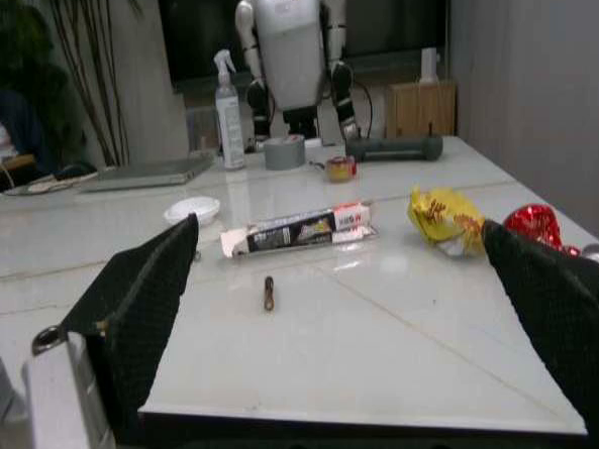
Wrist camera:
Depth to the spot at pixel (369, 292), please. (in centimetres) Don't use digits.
thirty-four centimetres
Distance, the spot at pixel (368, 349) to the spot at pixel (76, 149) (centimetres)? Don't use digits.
three hundred thirty-eight centimetres
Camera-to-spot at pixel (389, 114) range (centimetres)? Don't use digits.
two hundred twenty-nine centimetres
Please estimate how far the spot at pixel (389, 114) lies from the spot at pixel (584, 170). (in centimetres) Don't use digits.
one hundred sixty-six centimetres
